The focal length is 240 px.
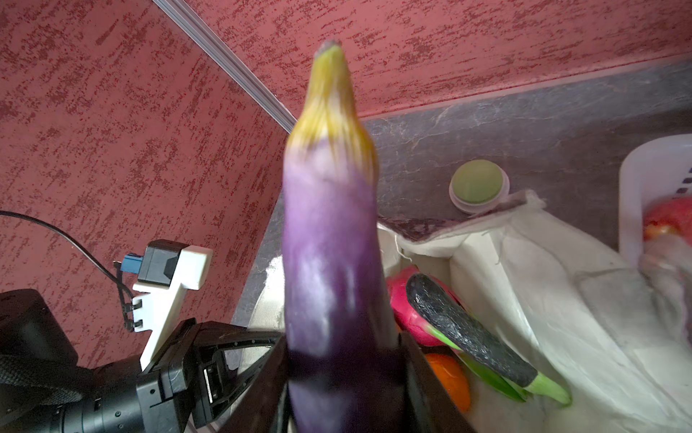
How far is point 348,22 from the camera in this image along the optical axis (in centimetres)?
44.4

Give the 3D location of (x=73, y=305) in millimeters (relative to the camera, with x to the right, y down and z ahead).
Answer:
(-473, 158, 427)

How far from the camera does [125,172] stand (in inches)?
18.71

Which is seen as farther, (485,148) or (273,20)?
(273,20)

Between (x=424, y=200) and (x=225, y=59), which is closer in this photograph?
(x=424, y=200)

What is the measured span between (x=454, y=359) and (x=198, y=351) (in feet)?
0.932

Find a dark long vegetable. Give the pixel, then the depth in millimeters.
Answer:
[462,331], 252 millimeters

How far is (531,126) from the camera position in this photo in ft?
1.314

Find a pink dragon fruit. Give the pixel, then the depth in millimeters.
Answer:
[406, 313], 311 millimeters

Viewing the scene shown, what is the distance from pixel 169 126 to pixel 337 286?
62.4cm

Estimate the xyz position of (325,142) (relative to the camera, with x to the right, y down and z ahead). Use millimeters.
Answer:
(-5, -19, 73)

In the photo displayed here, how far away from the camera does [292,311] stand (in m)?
0.075

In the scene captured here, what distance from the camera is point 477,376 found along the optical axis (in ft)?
0.956

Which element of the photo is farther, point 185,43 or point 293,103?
point 293,103

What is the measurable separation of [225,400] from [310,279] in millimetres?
210

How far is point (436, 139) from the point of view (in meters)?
0.491

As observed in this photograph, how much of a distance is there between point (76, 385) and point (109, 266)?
375mm

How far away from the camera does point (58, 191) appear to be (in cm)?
40.7

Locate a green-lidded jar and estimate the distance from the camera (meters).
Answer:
(477,184), 0.380 meters

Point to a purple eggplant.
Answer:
[329,243]

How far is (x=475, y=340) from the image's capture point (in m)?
0.246
